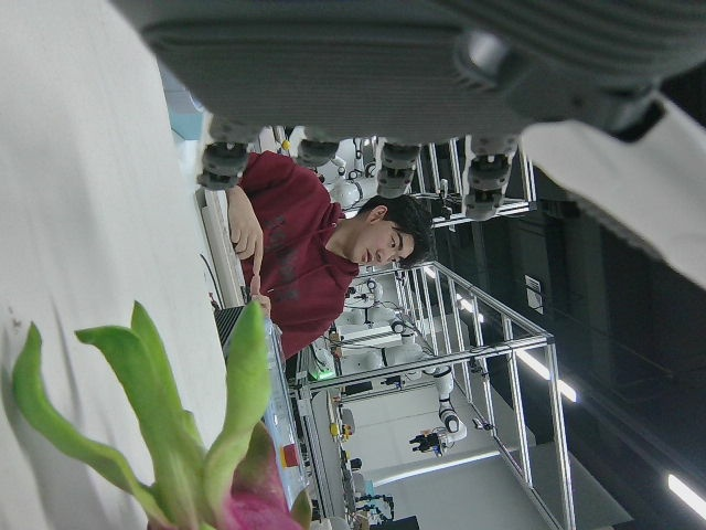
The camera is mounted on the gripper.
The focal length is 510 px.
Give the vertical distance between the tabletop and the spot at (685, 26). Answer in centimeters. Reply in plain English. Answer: Its height is 17.9 centimetres.
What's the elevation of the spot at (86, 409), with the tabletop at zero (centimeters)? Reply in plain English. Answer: It's 0.0 centimetres up.
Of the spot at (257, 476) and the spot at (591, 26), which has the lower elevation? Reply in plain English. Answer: The spot at (257, 476) is lower.
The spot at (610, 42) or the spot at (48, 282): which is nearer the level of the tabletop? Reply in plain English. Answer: It's the spot at (48, 282).
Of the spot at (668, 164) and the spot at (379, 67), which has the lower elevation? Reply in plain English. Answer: The spot at (379, 67) is lower.
